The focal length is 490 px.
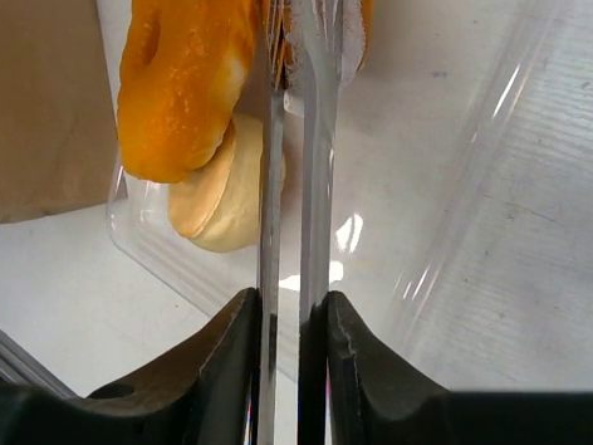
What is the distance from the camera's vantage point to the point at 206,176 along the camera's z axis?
9.91 inches

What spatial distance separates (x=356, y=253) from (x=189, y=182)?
3.90 inches

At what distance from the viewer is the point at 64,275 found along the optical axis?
0.46 metres

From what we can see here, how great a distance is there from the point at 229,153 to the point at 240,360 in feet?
0.49

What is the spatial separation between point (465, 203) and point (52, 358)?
1.435ft

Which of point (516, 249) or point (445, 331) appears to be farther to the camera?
point (445, 331)

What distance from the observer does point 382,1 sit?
25.4 cm

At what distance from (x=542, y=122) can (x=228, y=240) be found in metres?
0.16

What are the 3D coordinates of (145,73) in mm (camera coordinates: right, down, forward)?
(-75, -74, 250)

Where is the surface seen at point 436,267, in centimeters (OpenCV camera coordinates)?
(7.3, 2.3, 25.1)

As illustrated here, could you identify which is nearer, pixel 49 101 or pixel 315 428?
pixel 315 428

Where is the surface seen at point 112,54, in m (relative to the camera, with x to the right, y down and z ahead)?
(-0.139, -0.127, 0.382)

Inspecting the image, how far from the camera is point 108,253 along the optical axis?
16.35 inches

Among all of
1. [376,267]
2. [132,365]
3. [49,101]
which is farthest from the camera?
[132,365]

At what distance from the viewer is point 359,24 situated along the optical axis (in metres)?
0.16

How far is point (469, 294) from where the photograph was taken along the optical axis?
24.3 centimetres

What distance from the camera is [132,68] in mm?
270

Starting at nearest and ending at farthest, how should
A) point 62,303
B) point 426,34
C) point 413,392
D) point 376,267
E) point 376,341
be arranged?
point 413,392, point 376,341, point 426,34, point 376,267, point 62,303

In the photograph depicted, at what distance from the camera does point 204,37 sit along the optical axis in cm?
22.4

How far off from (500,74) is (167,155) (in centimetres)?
15.9

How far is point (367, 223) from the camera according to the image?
0.27 metres

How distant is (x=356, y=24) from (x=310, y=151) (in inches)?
1.77

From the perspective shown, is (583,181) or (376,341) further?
(583,181)
